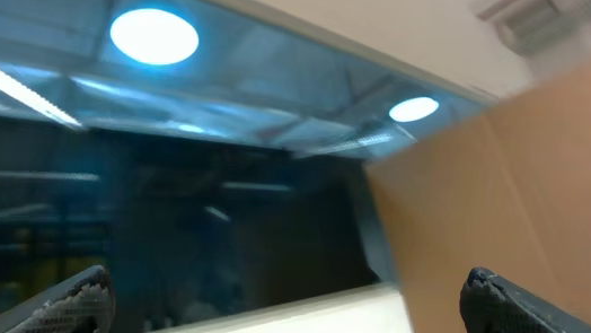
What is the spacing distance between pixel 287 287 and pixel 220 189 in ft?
1.15

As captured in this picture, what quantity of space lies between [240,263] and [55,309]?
988 mm

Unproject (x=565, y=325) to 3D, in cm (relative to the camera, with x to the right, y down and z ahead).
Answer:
(4.7, 2.8, 6.6)

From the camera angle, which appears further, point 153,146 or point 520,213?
point 153,146

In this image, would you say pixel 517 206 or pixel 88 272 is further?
pixel 517 206

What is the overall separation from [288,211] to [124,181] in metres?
0.50

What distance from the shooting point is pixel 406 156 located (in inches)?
40.72

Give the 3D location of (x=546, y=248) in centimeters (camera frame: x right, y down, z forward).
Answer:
(50.8, 16.7, 75.5)

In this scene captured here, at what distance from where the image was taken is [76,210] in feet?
3.00

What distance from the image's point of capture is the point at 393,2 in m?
0.71

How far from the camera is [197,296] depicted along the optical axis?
925 mm

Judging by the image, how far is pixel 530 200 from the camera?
78.1cm

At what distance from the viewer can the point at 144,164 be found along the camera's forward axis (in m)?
1.04

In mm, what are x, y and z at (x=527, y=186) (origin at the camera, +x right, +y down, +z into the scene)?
(491, 43, 787)

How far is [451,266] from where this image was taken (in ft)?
3.01

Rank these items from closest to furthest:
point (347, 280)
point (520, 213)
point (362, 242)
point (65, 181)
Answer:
point (520, 213)
point (65, 181)
point (347, 280)
point (362, 242)

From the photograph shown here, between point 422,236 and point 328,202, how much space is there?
37.2 cm

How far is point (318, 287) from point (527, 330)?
106.6cm

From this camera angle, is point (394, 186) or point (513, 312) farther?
point (394, 186)

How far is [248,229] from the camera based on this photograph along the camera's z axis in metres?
1.09

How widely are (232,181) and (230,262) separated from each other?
259 millimetres

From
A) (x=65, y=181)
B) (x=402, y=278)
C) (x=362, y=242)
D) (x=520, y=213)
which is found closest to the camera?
(x=520, y=213)

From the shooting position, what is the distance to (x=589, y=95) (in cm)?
71.0
